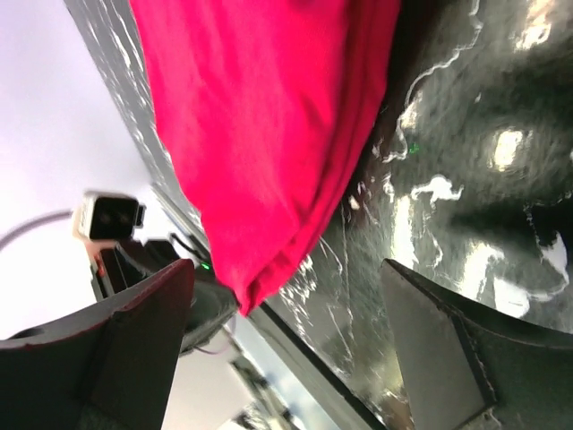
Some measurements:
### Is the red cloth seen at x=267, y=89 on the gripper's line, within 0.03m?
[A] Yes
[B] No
B

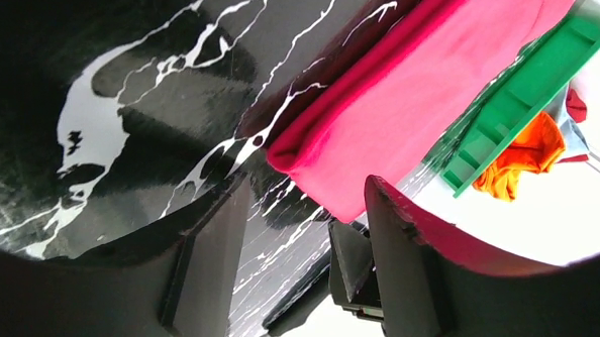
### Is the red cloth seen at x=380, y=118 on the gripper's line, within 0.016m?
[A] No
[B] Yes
A

